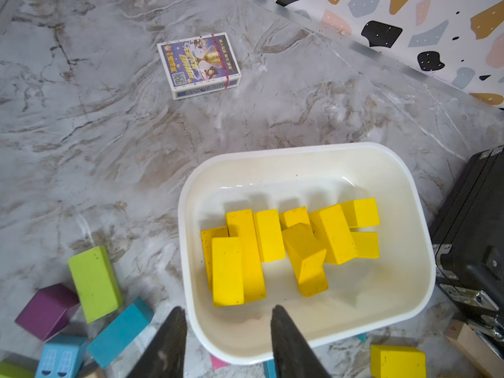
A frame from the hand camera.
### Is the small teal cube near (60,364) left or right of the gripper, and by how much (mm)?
Left: 145mm

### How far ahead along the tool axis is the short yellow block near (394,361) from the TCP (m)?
0.071m

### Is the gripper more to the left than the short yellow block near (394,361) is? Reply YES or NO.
YES

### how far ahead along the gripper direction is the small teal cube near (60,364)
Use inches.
1.5in

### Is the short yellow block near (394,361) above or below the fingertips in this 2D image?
Below

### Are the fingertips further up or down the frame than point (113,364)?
Up

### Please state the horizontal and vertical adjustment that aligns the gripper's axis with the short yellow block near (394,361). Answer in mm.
Right: 184mm / down: 172mm

